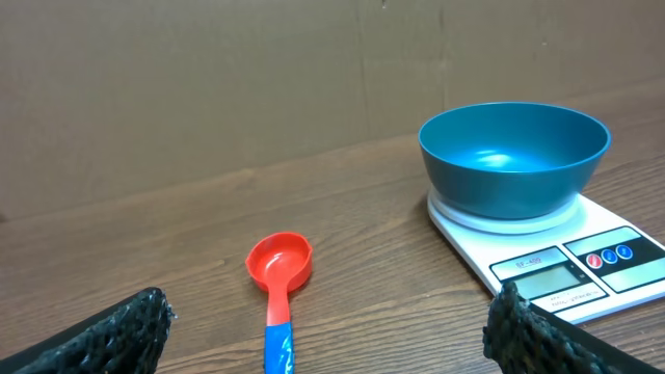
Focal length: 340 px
### In a horizontally flipped, selfie-style version of this photo, is the blue bowl near column 513, row 154 on the right or left?
left

### Suppose someone pokes the white scale near column 583, row 263 so it slides left in the picture; does it go toward the centre or away from the centre of the frame?
toward the centre

